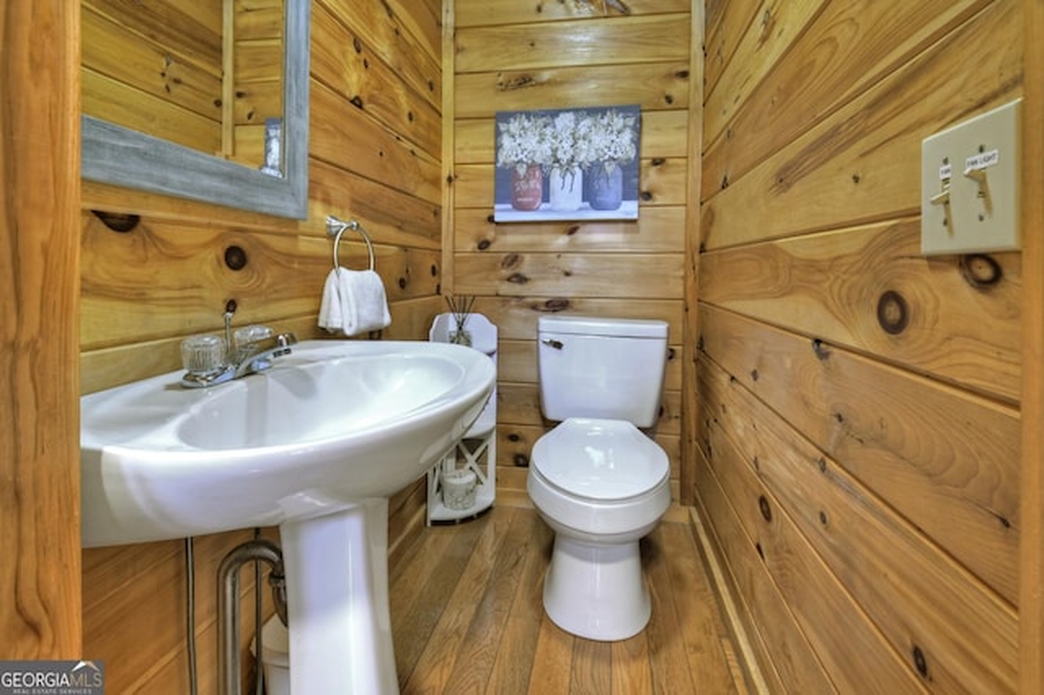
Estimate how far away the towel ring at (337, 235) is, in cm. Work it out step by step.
Edges: (336, 216), (336, 269)
Real span ≈ 13.3 cm
Span in the image = 269 - 216 = 53 px
Focal length ≈ 510 px
Depth = focal length × real span / span in the image = 510 × 13.3 / 53 = 128.0 cm
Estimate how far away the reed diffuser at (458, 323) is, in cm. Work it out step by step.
Edges: (460, 295), (456, 344)
Real span ≈ 19.1 cm
Span in the image = √((460 - 456)² + (344 - 295)²) = 49 px
Depth = focal length × real span / span in the image = 510 × 19.1 / 49 = 198.8 cm
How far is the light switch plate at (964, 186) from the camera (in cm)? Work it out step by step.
Edges: (980, 114), (979, 254)
Real span ≈ 13.3 cm
Span in the image = √((980 - 979)² + (254 - 114)²) = 140 px
Depth = focal length × real span / span in the image = 510 × 13.3 / 140 = 48.5 cm
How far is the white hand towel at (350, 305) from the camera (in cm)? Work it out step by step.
Edges: (318, 318), (391, 318)
Real span ≈ 17.7 cm
Span in the image = 391 - 318 = 73 px
Depth = focal length × real span / span in the image = 510 × 17.7 / 73 = 123.7 cm
